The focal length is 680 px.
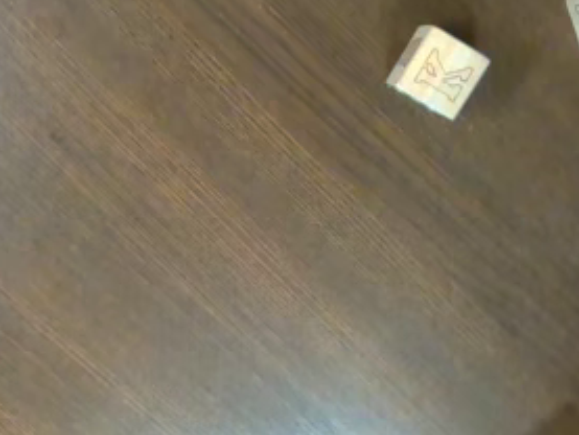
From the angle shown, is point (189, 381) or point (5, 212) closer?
point (5, 212)

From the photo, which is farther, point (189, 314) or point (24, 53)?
point (189, 314)

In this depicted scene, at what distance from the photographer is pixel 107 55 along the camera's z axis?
1.049 ft

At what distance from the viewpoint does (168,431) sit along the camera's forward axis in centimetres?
36.7

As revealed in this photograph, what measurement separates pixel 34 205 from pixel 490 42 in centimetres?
23.6

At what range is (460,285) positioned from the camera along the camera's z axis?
35.0 centimetres

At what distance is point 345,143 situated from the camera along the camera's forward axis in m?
0.332

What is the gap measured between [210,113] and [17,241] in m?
0.119

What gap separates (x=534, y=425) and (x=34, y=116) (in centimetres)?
30.3

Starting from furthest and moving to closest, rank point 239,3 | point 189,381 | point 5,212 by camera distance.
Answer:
point 189,381
point 5,212
point 239,3

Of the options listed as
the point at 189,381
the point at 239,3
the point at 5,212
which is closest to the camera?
the point at 239,3

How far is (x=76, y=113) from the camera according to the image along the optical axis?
0.326 meters

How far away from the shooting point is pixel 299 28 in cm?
31.9

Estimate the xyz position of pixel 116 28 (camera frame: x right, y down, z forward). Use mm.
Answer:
(-83, -90, 317)

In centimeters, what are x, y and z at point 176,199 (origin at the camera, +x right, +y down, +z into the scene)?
(-5.7, -0.9, 33.7)

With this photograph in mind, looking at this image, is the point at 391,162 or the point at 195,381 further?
the point at 195,381

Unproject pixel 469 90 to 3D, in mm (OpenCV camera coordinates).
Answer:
(77, -55, 297)

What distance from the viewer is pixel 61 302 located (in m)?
0.349

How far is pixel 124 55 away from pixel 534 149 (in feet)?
0.666

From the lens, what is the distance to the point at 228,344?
1.167 feet

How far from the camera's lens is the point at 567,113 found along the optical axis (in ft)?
1.085

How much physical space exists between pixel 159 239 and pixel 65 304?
2.43 inches

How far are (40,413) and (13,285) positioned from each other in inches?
2.88
